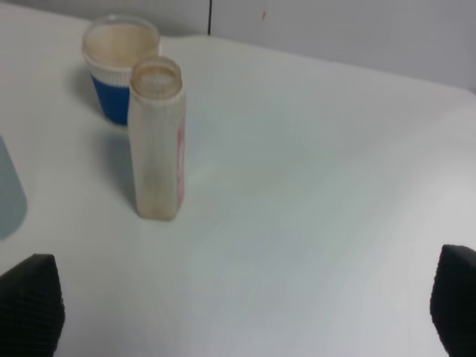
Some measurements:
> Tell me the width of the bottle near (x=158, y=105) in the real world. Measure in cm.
4.4 centimeters
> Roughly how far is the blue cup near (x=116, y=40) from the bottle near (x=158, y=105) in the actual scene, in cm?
18.6 centimeters
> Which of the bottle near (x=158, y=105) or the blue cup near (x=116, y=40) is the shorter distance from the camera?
The bottle
